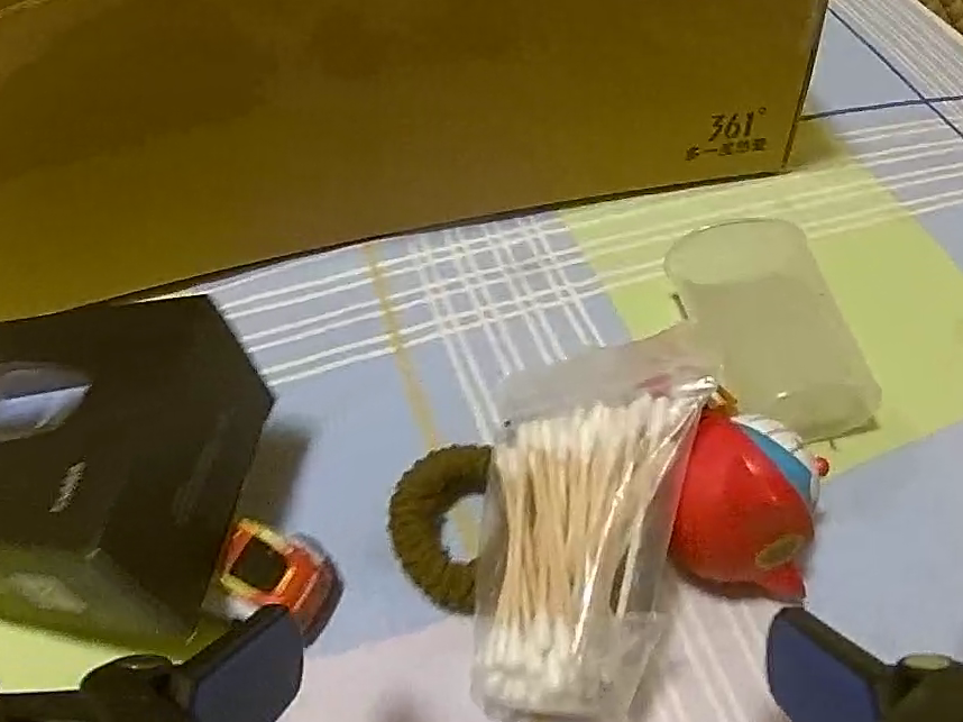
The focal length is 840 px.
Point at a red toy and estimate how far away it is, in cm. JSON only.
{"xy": [740, 511], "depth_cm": 19.6}
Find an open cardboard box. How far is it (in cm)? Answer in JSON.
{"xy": [358, 75], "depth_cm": 24.3}
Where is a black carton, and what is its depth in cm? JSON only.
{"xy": [53, 477], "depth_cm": 17.0}
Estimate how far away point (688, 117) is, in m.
0.297
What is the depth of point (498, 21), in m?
0.241
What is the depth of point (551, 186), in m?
0.308
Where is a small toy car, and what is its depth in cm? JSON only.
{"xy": [277, 573], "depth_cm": 20.7}
